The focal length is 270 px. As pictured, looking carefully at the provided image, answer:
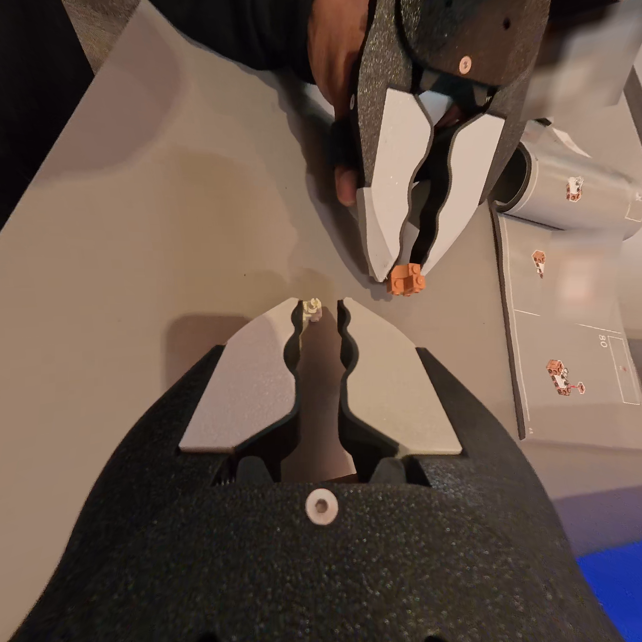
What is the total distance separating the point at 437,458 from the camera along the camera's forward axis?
2.45 inches

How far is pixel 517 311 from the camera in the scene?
0.697 feet

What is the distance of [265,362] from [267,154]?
0.176 m

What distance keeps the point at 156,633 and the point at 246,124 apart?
253mm

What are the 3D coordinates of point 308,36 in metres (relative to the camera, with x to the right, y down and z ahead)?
(-0.007, -0.169, 0.161)

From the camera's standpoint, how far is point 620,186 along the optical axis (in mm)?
230

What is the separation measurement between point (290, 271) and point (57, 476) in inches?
5.94

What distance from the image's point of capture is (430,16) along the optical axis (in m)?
0.111

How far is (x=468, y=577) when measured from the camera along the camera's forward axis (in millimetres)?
42

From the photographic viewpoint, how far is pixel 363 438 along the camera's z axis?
69 millimetres

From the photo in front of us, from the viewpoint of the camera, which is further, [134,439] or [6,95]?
[6,95]

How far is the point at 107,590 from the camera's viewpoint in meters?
0.040

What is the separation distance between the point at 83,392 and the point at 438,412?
0.517ft

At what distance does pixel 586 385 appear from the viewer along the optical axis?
0.688ft

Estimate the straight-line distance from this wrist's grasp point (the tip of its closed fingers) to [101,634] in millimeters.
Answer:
123

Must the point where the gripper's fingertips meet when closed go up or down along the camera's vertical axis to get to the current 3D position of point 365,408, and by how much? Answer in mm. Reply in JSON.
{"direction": "down", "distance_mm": 33}

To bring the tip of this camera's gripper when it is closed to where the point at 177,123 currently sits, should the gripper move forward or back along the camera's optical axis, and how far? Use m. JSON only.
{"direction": "forward", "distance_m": 0.042}

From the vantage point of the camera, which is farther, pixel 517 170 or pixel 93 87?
pixel 517 170

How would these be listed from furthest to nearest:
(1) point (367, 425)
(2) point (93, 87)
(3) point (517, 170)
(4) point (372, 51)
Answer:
(3) point (517, 170)
(2) point (93, 87)
(4) point (372, 51)
(1) point (367, 425)

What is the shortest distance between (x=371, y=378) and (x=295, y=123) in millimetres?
220

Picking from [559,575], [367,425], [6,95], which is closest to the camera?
[559,575]

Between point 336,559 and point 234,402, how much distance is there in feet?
0.143

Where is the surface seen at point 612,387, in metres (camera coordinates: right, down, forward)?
(0.233, 0.053, 0.216)

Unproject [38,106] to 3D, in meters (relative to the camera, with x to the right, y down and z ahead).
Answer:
(-0.162, -0.123, 0.155)

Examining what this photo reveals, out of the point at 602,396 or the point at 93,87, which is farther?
the point at 602,396

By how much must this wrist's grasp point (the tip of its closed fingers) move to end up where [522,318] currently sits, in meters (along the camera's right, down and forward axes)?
(0.159, 0.007, 0.068)

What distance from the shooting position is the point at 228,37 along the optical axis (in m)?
0.204
